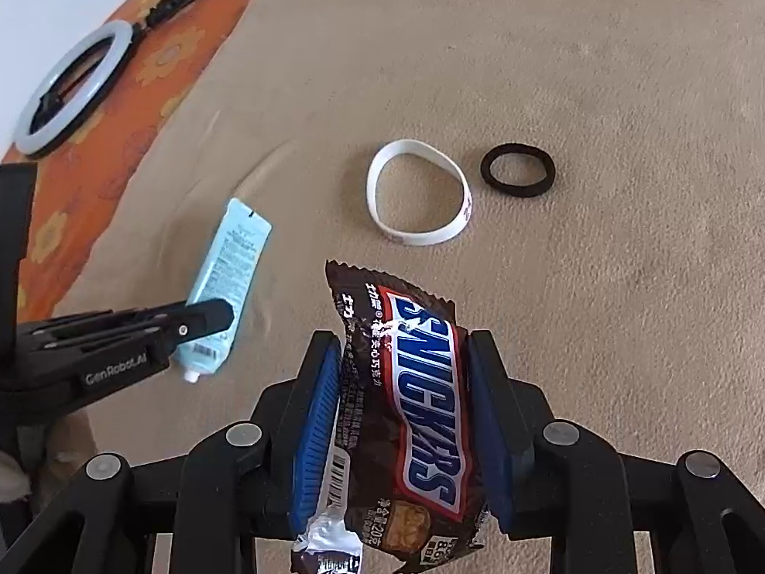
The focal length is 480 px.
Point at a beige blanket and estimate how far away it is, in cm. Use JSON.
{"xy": [745, 267], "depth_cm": 19.6}
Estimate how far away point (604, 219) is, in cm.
23.3
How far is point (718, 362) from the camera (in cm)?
17.9
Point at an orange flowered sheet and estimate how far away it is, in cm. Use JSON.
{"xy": [83, 180], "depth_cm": 42.9}
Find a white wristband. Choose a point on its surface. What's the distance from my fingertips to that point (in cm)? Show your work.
Where the fingertips would meet: pixel (406, 352), depth ≈ 12.9 cm
White wristband: pixel (392, 149), depth ≈ 28.9 cm
Ahead = object depth - fingertip depth = 28.9 - 12.9 = 16.0 cm
Right of the fingertips ≈ -0.7 cm
Down from the fingertips ≈ -8.0 cm
Total distance = √(ahead² + right² + down²) = √(16.0² + (-0.7)² + (-8.0)²) = 17.9 cm
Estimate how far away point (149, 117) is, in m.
0.440
